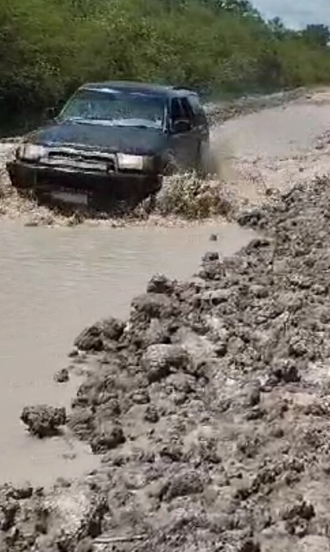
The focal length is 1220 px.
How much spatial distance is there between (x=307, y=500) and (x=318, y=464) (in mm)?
415

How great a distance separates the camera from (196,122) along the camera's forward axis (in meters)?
16.7

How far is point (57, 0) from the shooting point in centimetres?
4475

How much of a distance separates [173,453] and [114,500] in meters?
0.67

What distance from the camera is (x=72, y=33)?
1593 inches

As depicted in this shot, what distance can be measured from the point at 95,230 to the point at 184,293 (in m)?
4.22

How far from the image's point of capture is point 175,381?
712 centimetres

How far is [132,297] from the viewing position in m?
10.6

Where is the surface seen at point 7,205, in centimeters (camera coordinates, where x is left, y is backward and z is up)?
(189, -1470, 84)

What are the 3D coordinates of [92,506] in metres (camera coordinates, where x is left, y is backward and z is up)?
(0.29, -5.03, -0.94)

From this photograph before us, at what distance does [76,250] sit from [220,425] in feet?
22.3

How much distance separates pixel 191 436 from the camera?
6.13 m

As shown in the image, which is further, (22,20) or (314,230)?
(22,20)

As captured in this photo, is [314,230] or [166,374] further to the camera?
[314,230]

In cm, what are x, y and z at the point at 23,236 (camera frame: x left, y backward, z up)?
(156, -1344, 43)

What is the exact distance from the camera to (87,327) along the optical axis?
29.1 ft

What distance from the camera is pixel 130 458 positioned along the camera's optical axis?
598cm

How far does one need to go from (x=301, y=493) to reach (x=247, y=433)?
93 cm

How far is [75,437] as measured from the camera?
6.55 meters

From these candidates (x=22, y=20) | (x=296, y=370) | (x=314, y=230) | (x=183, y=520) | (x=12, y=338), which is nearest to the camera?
(x=183, y=520)

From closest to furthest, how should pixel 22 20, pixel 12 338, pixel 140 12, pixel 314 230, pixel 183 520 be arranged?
pixel 183 520
pixel 12 338
pixel 314 230
pixel 22 20
pixel 140 12

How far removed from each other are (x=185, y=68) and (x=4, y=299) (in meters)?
49.7

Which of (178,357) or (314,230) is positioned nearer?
(178,357)
